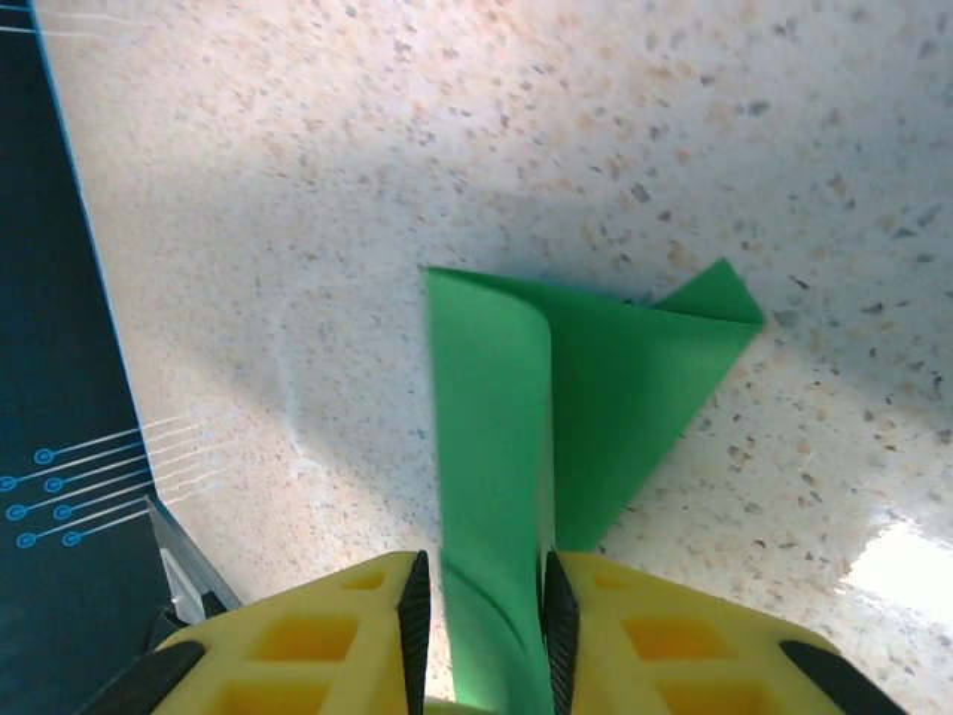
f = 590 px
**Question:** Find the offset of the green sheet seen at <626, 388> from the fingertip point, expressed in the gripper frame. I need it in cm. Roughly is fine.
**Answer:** Right: 3 cm / up: 1 cm / forward: 5 cm

